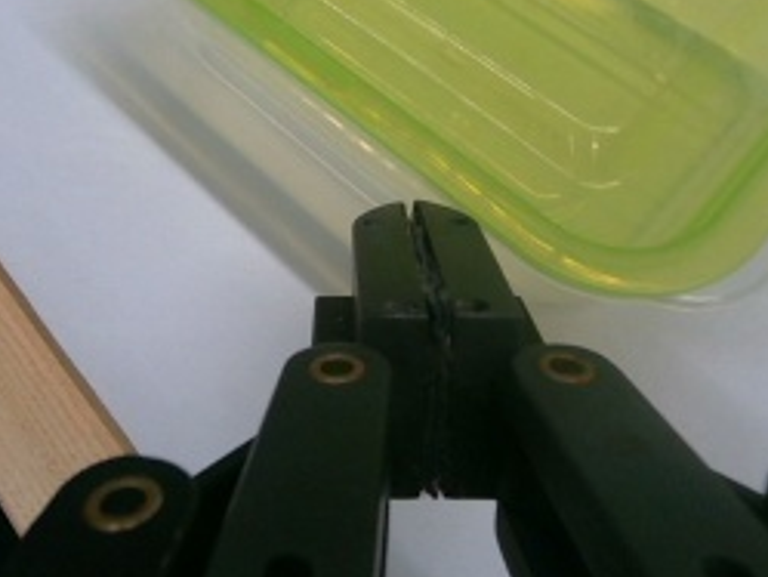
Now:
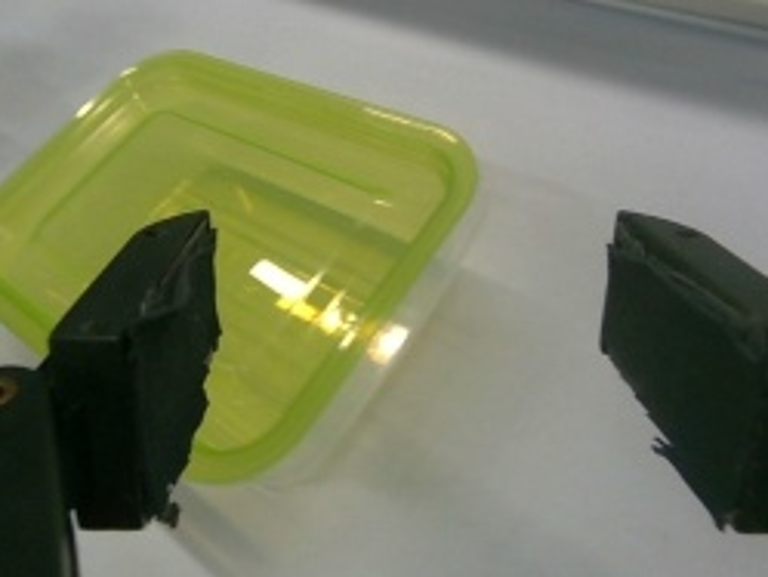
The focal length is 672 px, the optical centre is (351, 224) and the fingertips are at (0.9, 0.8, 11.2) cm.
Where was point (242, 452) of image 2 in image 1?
[637, 253]
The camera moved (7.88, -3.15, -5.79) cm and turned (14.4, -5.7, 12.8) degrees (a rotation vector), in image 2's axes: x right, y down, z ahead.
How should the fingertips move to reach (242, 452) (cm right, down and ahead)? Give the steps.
Match in image 1: (637, 253)
Lens distortion: small
Without the rotation = (637, 253) rotated by (-14.4, 5.7, -12.8) degrees = (749, 353)
Disparity in x = 749 - 242 = 507 px
Pixels from centre = 749 - 351 = 398 px
Depth = (focal length · move right - pixels from centre · move ahead) / disparity = (672 · 7.88 - 398 · (-5.79)) / 507 = (5295.36 - (-2304.42)) / 507 = 7599.78 / 507 = 15.0 cm
Right of the camera = (x - centre x) · depth / focal length = (242 - 351) · 15.0 / 672 = -2.4 cm
Down from the camera = (y - centre y) · depth / focal length = (452 - 224) · 15.0 / 672 = 5.1 cm
Offset = (right, down, depth) - fingertips = (-2.4, 5.1, 15.0) - (0.9, 0.8, 11.2) = (-3.3, 4.3, 3.8) cm
Is that point where the fingertips would close? no
